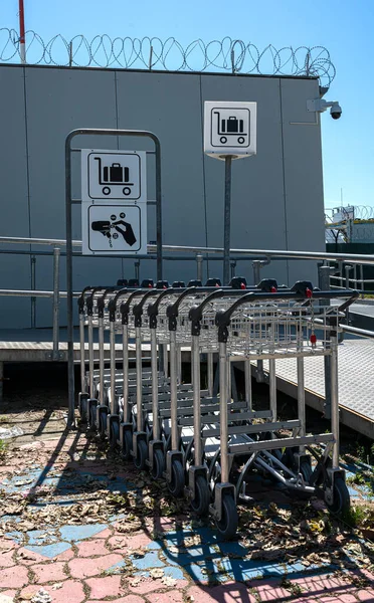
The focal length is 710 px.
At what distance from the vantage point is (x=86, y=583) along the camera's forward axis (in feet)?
9.80

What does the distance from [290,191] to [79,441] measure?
21.2 ft

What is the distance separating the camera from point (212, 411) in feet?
15.7

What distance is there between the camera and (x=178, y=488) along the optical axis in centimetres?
391

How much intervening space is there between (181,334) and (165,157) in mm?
6336

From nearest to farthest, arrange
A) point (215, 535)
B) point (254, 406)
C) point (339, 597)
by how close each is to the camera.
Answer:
point (339, 597) < point (215, 535) < point (254, 406)

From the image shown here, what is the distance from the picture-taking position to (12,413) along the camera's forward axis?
6430 mm

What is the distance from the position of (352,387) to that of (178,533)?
2.41 m

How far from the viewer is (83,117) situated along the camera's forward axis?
1005 cm

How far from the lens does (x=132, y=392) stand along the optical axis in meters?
5.51

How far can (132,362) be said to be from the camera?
7129 millimetres

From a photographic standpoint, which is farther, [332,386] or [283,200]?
[283,200]

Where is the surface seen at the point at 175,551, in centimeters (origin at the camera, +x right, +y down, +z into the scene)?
(-5, 116, 329)

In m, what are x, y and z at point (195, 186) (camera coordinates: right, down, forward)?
(0.13, -1.69, 10.42)

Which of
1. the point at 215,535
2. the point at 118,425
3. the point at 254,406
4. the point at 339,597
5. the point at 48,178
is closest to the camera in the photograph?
the point at 339,597

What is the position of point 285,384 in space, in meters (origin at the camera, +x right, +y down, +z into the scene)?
(0.79, 0.67, 5.72)

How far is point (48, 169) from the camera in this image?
32.7 feet

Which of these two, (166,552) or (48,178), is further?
(48,178)

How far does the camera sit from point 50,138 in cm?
998

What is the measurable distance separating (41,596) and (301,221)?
8.60m

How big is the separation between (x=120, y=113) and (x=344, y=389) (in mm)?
6221

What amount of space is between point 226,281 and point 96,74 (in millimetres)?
5270

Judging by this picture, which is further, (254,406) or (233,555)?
(254,406)
